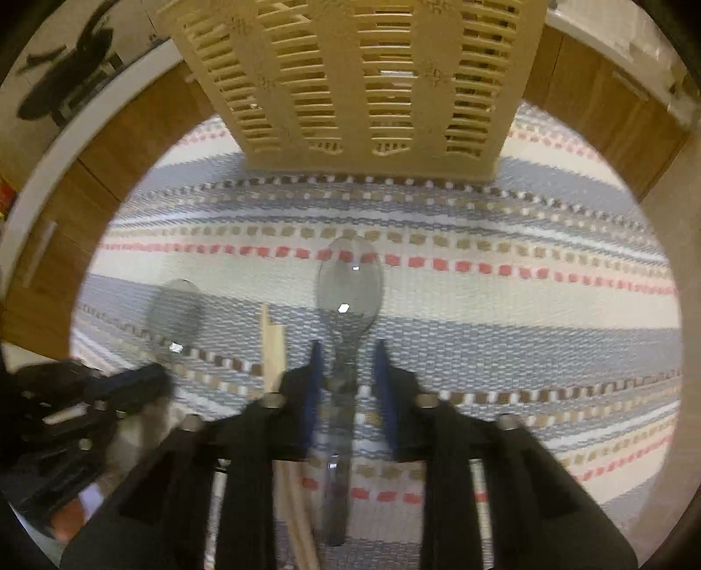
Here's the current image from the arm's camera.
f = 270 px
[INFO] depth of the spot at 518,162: 15.8 cm
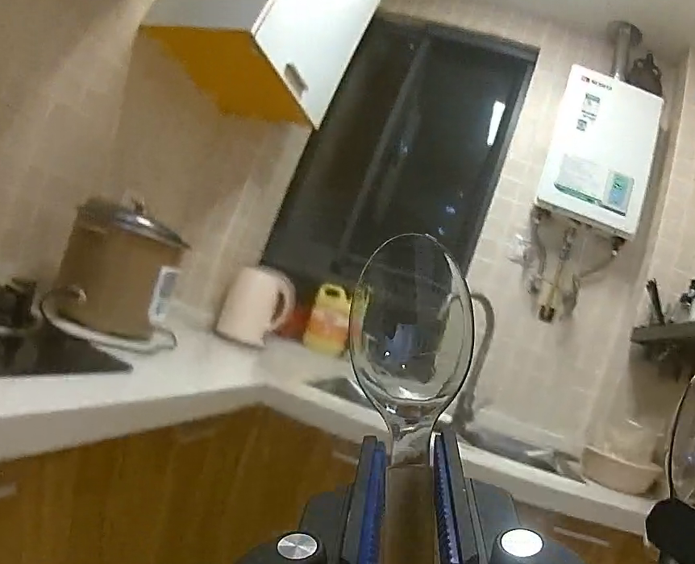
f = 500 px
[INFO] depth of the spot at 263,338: 145.7 cm
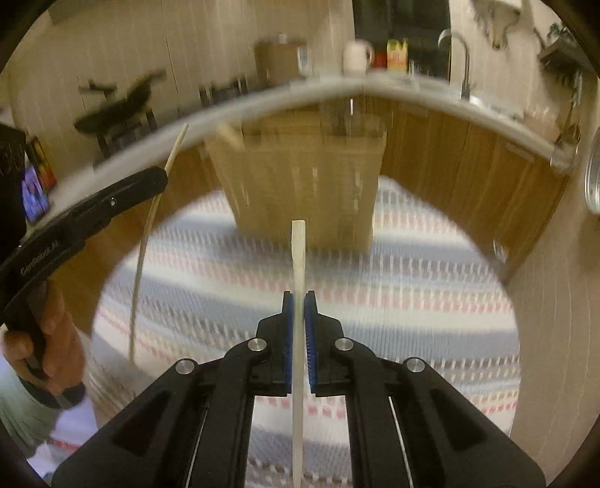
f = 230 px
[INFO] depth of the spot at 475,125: 60.7 cm
